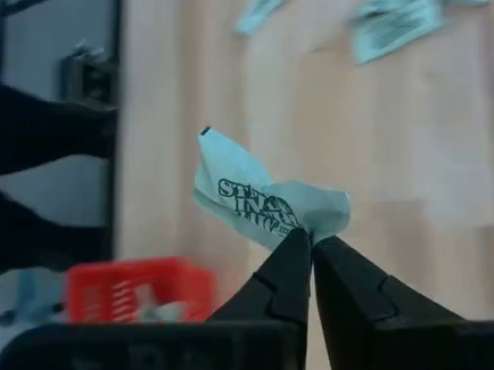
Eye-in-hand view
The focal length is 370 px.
- Distance of the pale green packet at [388, 30] from the lens (centimetres)?
- Measured from the camera, the pale green packet at [388, 30] is 26.7 centimetres away.
- What is the depth value of the pale green-and-white packet at [266, 208] (centimetres)?
- The camera sees the pale green-and-white packet at [266, 208] at a depth of 11.5 centimetres.
- Can I get the width of the pale green packet at [388, 30] (centimetres)?
- The span of the pale green packet at [388, 30] from edge to edge is 2.7 centimetres.
